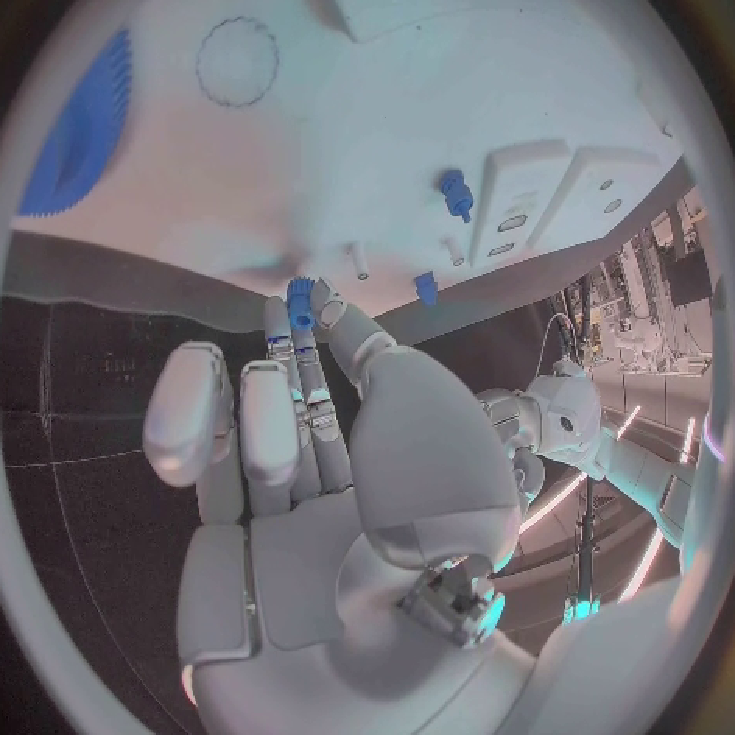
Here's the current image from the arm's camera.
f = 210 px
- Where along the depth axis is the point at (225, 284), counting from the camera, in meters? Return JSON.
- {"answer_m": 0.118}
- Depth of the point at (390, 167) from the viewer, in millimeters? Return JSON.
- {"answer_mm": 79}
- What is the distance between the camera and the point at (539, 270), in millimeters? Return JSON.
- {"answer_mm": 249}
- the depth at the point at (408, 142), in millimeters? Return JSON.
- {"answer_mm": 68}
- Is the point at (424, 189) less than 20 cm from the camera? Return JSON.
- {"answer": true}
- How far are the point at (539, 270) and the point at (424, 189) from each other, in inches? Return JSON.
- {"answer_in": 11.2}
